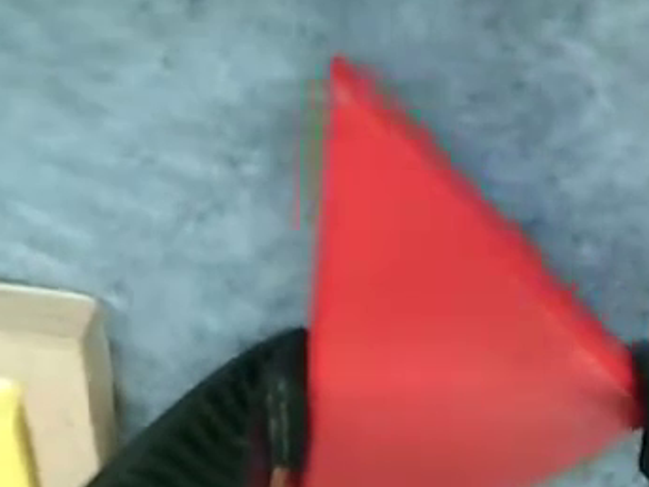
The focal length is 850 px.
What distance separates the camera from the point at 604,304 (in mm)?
108

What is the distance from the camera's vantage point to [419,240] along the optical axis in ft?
0.313

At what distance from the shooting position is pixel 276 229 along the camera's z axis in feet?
0.352

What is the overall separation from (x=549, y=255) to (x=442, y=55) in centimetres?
3.0

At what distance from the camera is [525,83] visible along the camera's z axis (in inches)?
3.56

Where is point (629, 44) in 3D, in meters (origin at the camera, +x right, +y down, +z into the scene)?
(0.032, -0.021, 0.086)

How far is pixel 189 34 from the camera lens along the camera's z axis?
0.303 ft

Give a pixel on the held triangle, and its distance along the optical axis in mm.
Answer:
(429,316), 101 mm

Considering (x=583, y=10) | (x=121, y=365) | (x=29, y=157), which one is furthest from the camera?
(x=121, y=365)

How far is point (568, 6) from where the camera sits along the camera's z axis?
84 millimetres

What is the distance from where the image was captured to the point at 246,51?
0.093m

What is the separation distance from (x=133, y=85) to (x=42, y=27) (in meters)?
0.011

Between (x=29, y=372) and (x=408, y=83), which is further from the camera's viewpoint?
(x=29, y=372)

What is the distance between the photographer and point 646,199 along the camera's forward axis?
0.321 ft

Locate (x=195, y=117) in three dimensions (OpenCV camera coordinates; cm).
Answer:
(-1.5, -1.4, 9.9)

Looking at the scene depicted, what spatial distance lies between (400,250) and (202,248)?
0.028m
